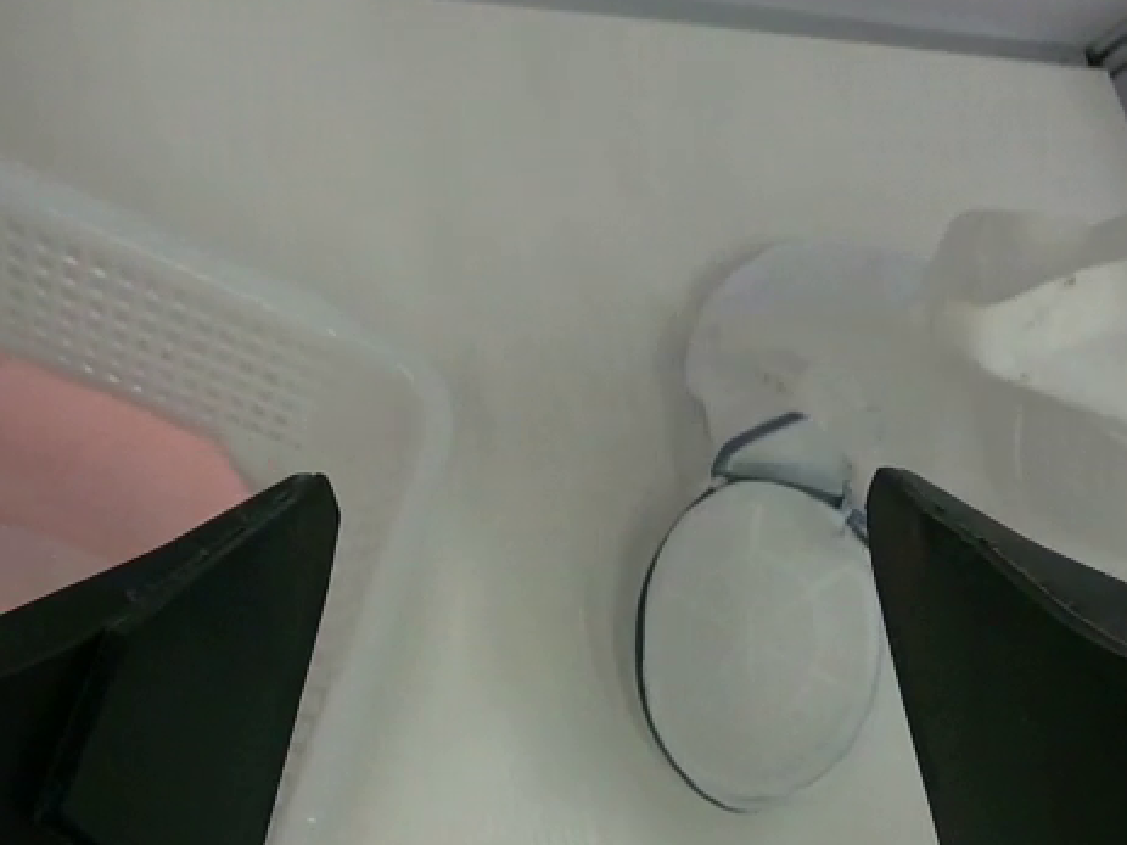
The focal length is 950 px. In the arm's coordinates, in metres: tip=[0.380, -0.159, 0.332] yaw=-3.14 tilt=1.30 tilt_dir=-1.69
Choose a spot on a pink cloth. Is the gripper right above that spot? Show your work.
Pink cloth: at (35, 451)
Spot straight below the gripper: (360, 653)
Offset right in the image ≈ -0.129 m
Offset up in the image ≈ 0.083 m
Image right, in the arm's axes = (cos(yaw), sin(yaw)) = (cos(-3.14), sin(-3.14)) = (-1.000, -0.002)
Image up, in the arm's axes = (-sin(yaw), cos(yaw)) = (0.002, -1.000)
Move = offset right × image right + offset up × image up = -0.129 × (-1.000, -0.002) + 0.083 × (0.002, -1.000) = (0.129, -0.083) m
Goal = tip + move = (0.380, -0.159) + (0.129, -0.083) = (0.509, -0.242) m
Length of the move = √(0.129² + (-0.083)²) = 0.153 m
Lined up (within 0.02 m)? 0.153 ≥ 0.02, so no
